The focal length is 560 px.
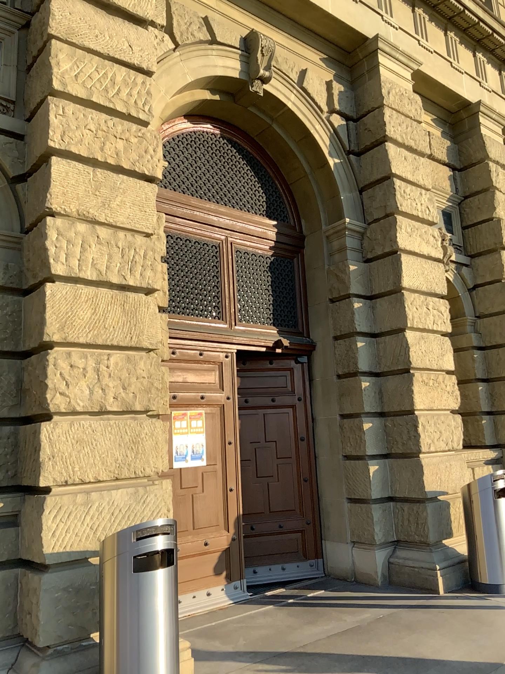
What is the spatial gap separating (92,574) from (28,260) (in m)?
2.50

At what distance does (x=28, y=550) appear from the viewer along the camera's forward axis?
3955 mm

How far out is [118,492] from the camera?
4176 millimetres

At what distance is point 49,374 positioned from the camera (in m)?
4.02

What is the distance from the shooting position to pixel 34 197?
4.69 meters

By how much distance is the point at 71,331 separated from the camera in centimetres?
414

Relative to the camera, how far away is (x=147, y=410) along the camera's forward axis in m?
4.46

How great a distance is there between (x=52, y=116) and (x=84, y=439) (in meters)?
2.50

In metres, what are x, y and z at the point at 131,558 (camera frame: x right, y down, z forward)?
(-0.74, 1.40, 3.44)

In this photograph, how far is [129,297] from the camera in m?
4.53

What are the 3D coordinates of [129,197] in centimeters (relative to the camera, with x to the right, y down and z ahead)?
(-104, -112, 474)

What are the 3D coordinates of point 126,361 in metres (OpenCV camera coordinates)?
(-0.99, 0.24, 4.43)

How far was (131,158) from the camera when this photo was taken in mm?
4801

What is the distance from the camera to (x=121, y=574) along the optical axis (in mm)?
3428
